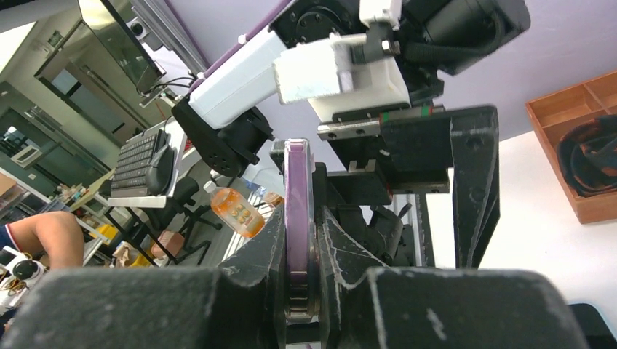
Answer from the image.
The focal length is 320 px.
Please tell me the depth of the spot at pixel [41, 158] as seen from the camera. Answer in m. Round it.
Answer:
Roughly 4.76 metres.
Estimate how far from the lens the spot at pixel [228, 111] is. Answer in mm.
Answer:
It's 361 millimetres away.
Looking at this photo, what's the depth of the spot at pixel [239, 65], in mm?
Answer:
304 millimetres from the camera.
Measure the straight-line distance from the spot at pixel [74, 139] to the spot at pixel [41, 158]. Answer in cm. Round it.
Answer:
About 53 centimetres apart.
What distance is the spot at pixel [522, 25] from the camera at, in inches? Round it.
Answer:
Close to 7 inches.
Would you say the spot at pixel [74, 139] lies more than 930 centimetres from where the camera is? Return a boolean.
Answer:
false
